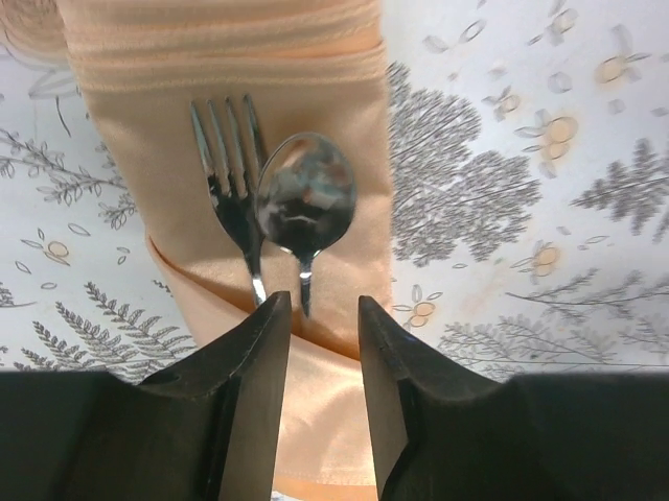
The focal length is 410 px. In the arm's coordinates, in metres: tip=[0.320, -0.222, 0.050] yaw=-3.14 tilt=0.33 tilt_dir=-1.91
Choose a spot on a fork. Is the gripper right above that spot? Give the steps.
Fork: pixel (233, 203)
Where the gripper would land: (317, 268)
Offset right in the image ≈ -0.030 m
Offset up in the image ≈ 0.033 m
Image right, in the arm's axes = (cos(yaw), sin(yaw)) = (cos(-3.14), sin(-3.14)) = (-1.000, -0.002)
Image up, in the arm's axes = (-sin(yaw), cos(yaw)) = (0.002, -1.000)
Move = offset right · image right + offset up · image up = -0.030 · (-1.000, -0.002) + 0.033 · (0.002, -1.000) = (0.030, -0.033) m
Target = tip + move = (0.320, -0.222) + (0.030, -0.033) = (0.350, -0.255) m
Distance to move = √(0.030² + (-0.033)²) = 0.045 m
Lined up (within 0.02 m)? 0.045 ≥ 0.02, so no
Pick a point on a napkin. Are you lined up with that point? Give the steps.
Napkin: pixel (307, 57)
Where the gripper would land: (317, 268)
Offset right in the image ≈ -0.004 m
Offset up in the image ≈ 0.081 m
Image right, in the arm's axes = (cos(yaw), sin(yaw)) = (cos(-3.14), sin(-3.14)) = (-1.000, -0.002)
Image up, in the arm's axes = (-sin(yaw), cos(yaw)) = (0.002, -1.000)
Move = offset right · image right + offset up · image up = -0.004 · (-1.000, -0.002) + 0.081 · (0.002, -1.000) = (0.004, -0.081) m
Target = tip + move = (0.320, -0.222) + (0.004, -0.081) = (0.324, -0.303) m
Distance to move = √(0.004² + (-0.081)²) = 0.081 m
Lined up (within 0.02 m)? 0.081 ≥ 0.02, so no
